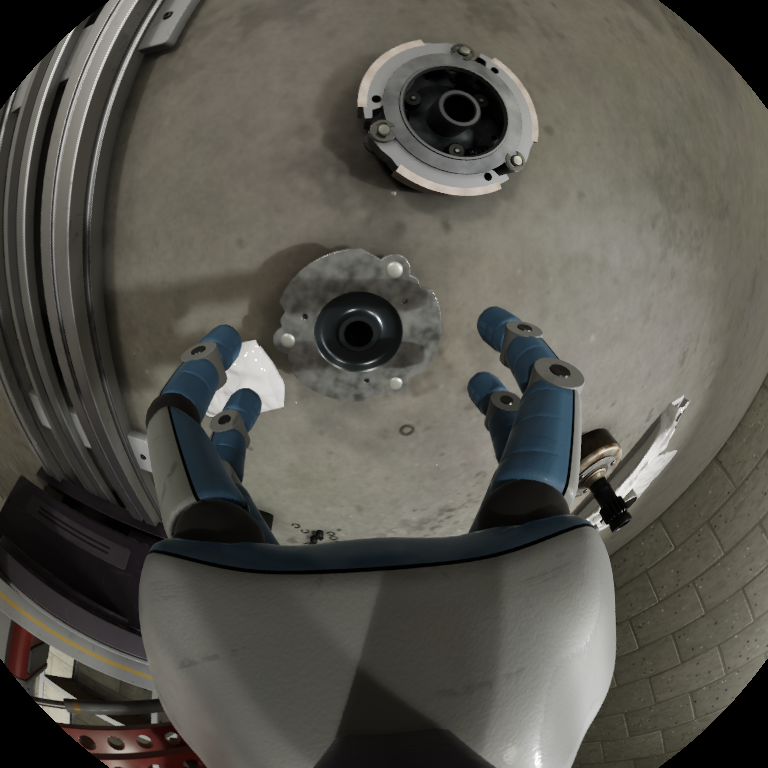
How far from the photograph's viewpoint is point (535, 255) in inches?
6.79

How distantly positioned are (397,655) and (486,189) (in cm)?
18.0

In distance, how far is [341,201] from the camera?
14.5cm

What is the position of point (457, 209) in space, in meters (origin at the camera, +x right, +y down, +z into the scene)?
(0.047, -0.111, 0.153)

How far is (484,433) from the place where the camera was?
27.1 cm

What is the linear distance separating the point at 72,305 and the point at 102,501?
0.34 m

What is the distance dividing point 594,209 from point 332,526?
45.3cm

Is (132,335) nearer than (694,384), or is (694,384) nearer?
(132,335)

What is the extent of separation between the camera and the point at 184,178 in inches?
4.60

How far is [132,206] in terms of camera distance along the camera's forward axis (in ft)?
0.38

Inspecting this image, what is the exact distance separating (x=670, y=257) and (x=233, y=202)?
398mm

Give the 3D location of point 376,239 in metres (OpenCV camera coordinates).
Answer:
(-0.005, -0.090, 0.161)

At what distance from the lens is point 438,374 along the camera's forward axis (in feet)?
0.73

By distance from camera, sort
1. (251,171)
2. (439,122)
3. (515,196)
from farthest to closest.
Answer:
(515,196) → (251,171) → (439,122)

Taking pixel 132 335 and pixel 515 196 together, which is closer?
pixel 515 196

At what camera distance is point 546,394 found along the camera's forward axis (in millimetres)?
66

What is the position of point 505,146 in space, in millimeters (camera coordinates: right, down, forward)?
(67, -131, 108)

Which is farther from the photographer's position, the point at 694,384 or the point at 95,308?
the point at 694,384

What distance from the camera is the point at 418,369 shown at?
0.598 feet

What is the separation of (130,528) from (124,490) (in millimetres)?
96

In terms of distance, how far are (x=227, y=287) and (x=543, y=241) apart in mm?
226

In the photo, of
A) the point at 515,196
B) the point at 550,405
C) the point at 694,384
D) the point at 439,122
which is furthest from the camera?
the point at 694,384

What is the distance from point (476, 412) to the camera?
0.25 metres
